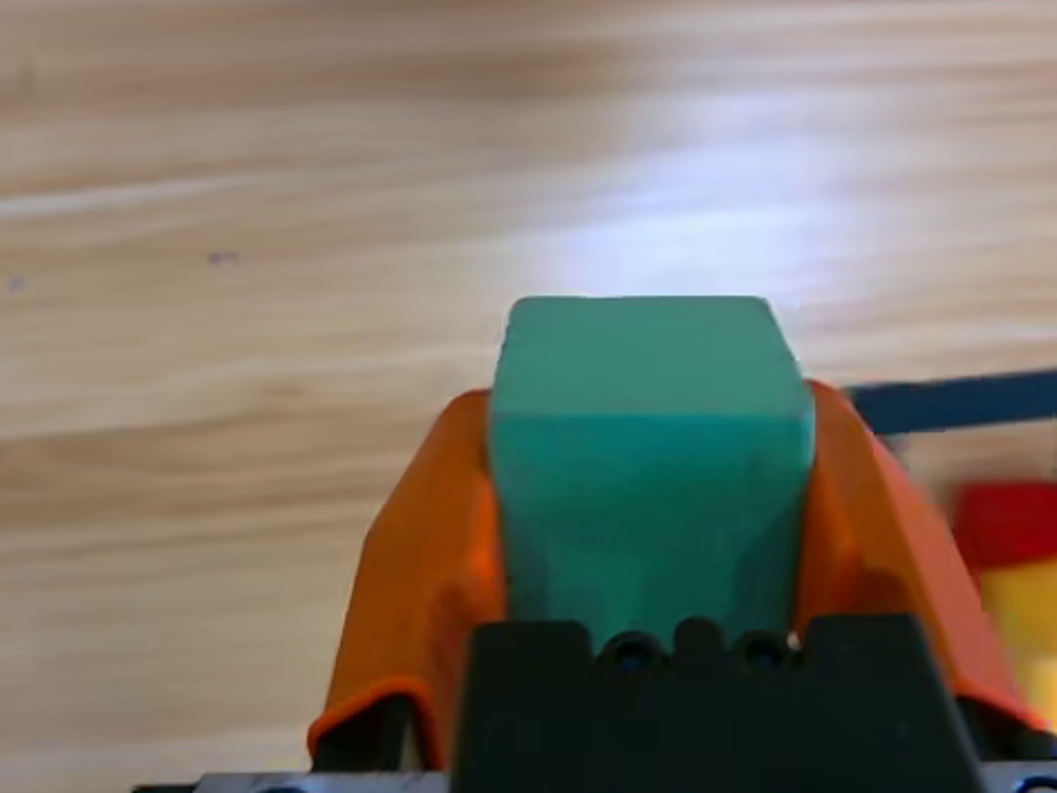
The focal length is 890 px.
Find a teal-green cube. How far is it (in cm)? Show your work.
Pixel: (655, 417)
Opposite edges: (493, 472), (807, 472)
Apparent size = 807 - 493 = 314 px
True size ≈ 4.0 cm
Distance from the camera = focal length · true size / apparent size = 890 · 4.0 / 314 = 11.3 cm
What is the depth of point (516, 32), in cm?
24.4
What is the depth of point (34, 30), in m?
0.240
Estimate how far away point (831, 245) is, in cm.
27.2
